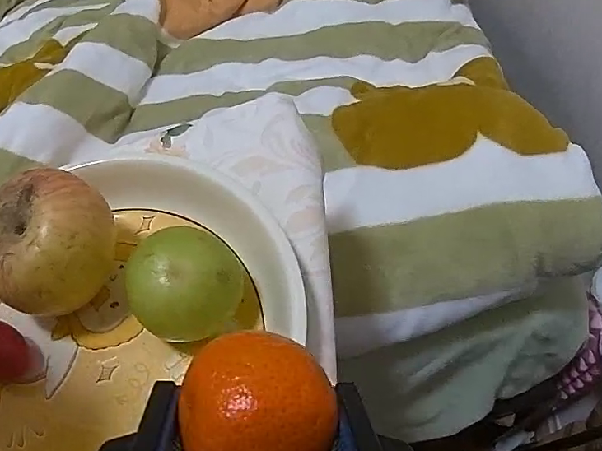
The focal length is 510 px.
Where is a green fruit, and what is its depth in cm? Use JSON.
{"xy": [184, 279], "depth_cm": 20.5}
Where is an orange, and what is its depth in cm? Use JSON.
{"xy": [257, 406], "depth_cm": 9.9}
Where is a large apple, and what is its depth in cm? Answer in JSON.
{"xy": [46, 234], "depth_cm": 20.7}
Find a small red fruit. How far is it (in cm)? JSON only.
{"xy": [1, 354], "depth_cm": 22.1}
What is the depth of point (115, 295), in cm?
25.5
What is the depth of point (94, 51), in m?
0.62
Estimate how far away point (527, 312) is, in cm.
45.8
